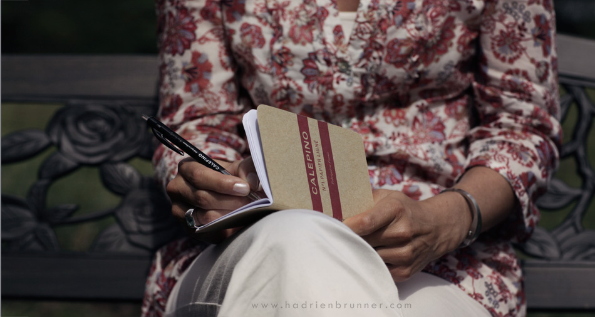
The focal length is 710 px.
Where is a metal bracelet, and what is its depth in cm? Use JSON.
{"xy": [473, 214], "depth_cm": 74.6}
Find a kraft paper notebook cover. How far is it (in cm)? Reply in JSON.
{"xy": [302, 167], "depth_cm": 62.3}
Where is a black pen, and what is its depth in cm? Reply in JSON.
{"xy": [186, 147], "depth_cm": 66.7}
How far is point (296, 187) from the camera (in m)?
0.613
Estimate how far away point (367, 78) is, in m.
0.803
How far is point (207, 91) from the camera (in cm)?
84.0
